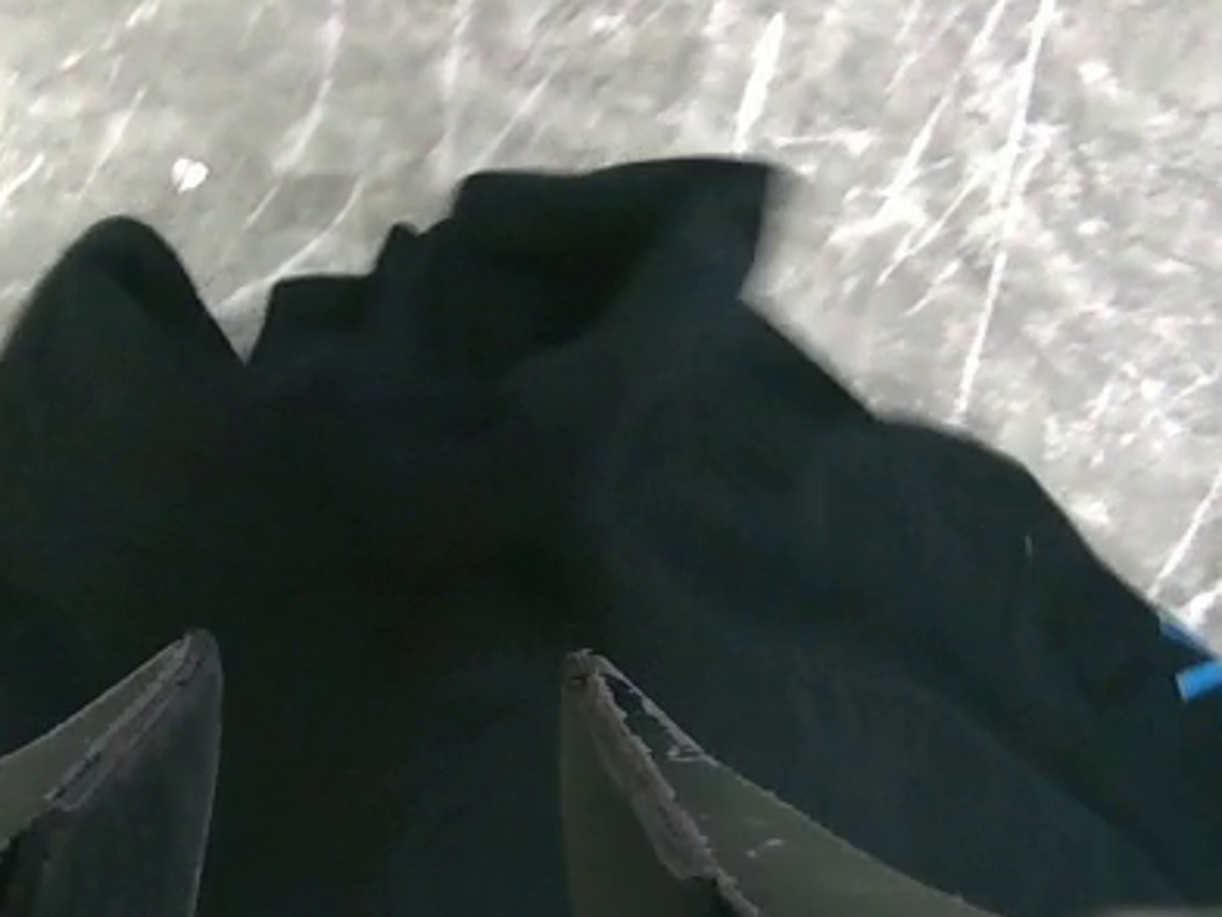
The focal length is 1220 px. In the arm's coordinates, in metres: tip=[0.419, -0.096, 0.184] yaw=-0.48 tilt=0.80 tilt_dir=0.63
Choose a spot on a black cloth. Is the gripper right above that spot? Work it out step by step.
Black cloth: pixel (515, 447)
Going straight down, the gripper lands at: (140, 493)
Offset right in the image ~ 0.093 m
Offset up in the image ~ 0.009 m
Image right, in the arm's axes = (cos(yaw), sin(yaw)) = (cos(-0.48), sin(-0.48)) = (0.887, -0.462)
Image up, in the arm's axes = (-sin(yaw), cos(yaw)) = (0.462, 0.887)
Move = offset right * image right + offset up * image up = 0.093 * (0.887, -0.462) + 0.009 * (0.462, 0.887) = (0.087, -0.035) m
New position = tip + move = (0.419, -0.096) + (0.087, -0.035) = (0.506, -0.131) m
Distance to move = sqrt(0.087**2 + (-0.035)**2) = 0.094 m
Lined up (within 0.02 m)? 0.094 >= 0.02, so no
